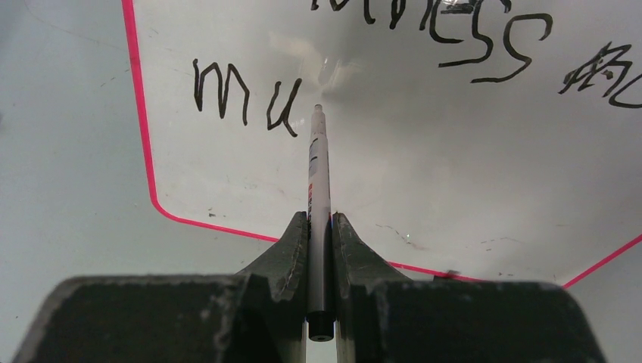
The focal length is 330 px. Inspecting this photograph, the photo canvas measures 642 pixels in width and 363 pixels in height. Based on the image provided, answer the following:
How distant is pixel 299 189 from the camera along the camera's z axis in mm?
263

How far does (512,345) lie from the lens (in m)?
0.03

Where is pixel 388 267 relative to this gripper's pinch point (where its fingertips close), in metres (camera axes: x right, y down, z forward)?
(0.018, 0.005, -0.064)

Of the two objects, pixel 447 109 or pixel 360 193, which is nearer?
pixel 447 109

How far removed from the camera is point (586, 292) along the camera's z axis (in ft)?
1.24

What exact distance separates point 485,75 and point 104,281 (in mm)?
210

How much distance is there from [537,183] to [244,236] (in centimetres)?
25.0

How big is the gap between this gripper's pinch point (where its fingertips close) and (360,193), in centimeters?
11.8

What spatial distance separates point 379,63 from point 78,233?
1.031 ft

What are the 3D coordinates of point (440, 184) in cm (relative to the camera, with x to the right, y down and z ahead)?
(9.0, 0.2, 25.1)

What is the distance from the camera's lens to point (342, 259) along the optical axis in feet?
0.30

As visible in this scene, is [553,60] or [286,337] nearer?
[286,337]

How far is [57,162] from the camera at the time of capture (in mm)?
310

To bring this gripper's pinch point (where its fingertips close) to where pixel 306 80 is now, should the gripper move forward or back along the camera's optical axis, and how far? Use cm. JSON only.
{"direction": "forward", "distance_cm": 5.0}

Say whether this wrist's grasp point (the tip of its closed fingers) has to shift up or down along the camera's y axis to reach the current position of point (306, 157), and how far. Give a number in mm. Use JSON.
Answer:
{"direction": "up", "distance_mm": 36}

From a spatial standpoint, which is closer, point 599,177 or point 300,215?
point 300,215

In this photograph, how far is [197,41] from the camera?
18.8cm

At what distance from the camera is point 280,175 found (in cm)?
25.4

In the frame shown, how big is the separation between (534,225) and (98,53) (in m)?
0.44

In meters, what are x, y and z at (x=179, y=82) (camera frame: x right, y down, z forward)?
(-0.091, -0.064, 0.206)

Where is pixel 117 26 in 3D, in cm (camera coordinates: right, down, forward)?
(-20.9, -15.8, 32.6)

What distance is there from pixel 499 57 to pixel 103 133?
34.4cm

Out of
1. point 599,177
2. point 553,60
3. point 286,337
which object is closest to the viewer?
point 286,337

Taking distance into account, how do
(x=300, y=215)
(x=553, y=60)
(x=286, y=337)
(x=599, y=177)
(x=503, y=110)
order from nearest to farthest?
(x=286, y=337) → (x=300, y=215) → (x=553, y=60) → (x=503, y=110) → (x=599, y=177)

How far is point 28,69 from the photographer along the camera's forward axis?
0.31 m

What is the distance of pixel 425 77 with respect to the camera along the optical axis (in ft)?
0.64

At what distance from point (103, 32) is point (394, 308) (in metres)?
0.40
